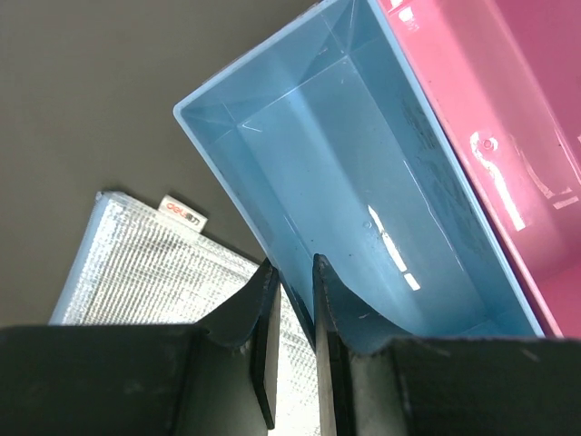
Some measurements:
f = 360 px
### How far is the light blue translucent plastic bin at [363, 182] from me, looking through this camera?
18.5 centimeters

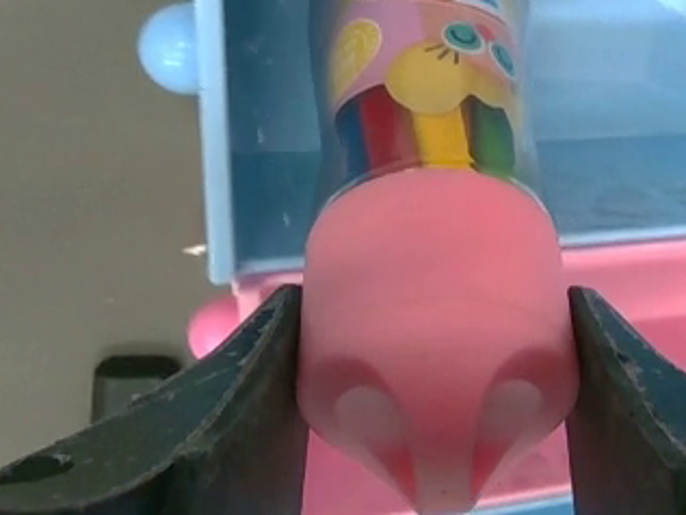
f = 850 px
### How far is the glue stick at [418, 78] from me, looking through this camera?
14.3 centimeters

